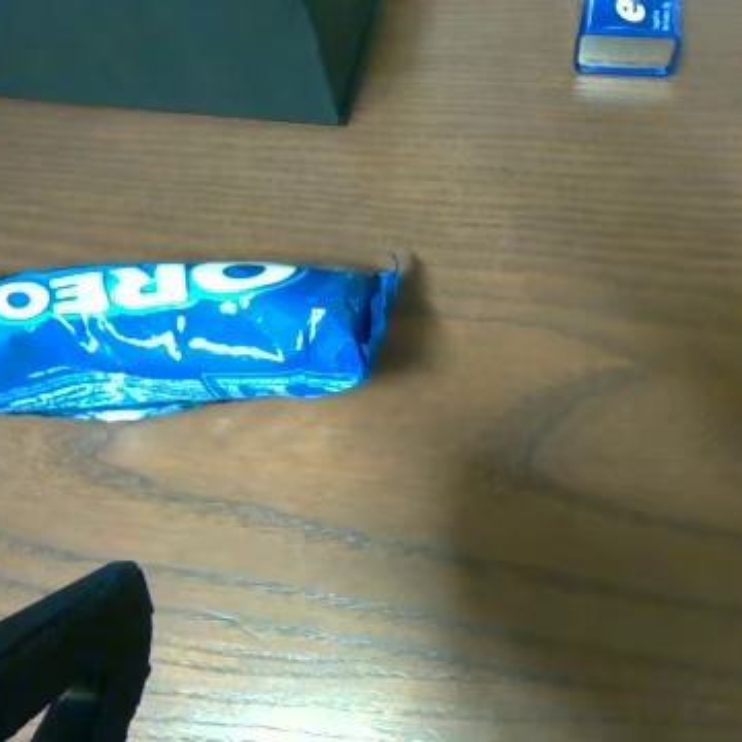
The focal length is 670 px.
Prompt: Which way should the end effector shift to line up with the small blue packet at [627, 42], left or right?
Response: right

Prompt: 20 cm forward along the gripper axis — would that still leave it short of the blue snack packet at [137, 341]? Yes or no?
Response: no

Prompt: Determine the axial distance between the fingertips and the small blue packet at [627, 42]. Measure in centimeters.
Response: 20.7 cm

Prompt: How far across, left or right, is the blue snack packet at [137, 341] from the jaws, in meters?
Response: 0.090 m to the left

